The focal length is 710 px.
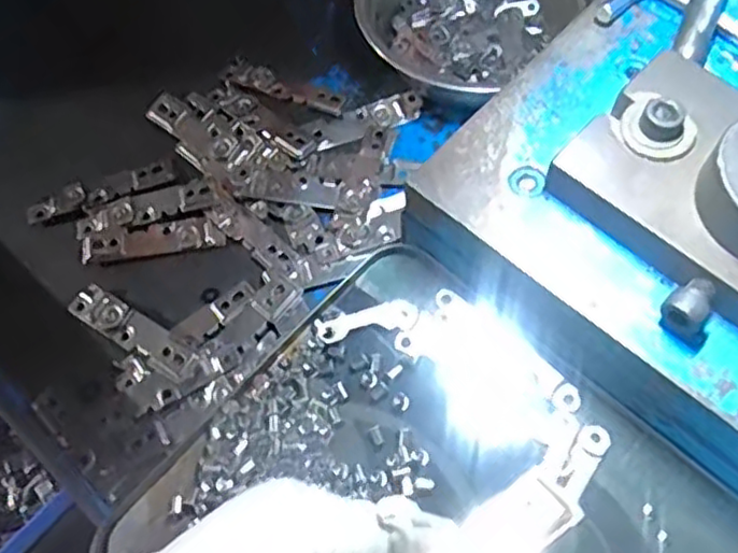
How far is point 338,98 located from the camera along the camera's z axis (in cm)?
44.9

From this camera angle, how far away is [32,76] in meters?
0.619

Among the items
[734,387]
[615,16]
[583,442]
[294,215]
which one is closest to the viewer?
[734,387]

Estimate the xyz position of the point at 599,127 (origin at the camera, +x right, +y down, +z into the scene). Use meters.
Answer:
(0.093, -0.060, 0.289)

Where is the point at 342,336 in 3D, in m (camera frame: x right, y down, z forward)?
(-0.012, 0.027, 0.325)

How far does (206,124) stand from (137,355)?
0.152m

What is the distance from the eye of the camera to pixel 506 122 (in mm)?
317

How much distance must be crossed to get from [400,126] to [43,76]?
1.201 ft

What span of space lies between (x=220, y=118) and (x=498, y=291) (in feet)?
0.736

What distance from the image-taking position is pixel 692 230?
10.64 inches

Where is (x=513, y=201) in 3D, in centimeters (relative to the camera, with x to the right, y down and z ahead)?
(6.1, -3.1, 30.1)

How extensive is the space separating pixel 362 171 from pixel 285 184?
0.150 feet

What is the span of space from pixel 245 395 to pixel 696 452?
0.608ft

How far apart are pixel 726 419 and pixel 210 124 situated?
32.5 centimetres

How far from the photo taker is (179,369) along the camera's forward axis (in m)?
0.367

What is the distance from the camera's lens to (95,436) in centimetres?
36.3

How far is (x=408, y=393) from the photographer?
314 mm

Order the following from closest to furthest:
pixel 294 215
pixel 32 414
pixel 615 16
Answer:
pixel 615 16 < pixel 32 414 < pixel 294 215

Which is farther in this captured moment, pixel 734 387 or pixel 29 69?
pixel 29 69

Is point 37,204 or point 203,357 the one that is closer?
point 203,357

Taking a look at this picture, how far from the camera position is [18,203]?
43.8 centimetres

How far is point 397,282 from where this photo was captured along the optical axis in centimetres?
33.8

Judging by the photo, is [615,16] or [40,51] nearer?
[615,16]
